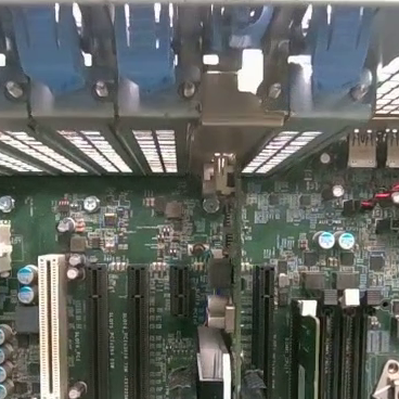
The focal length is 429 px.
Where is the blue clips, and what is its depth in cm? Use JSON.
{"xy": [141, 45], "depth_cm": 8.6}
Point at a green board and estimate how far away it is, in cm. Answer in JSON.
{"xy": [150, 228], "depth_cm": 21.0}
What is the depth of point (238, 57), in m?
0.098
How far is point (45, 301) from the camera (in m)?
0.197
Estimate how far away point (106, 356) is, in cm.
20.9
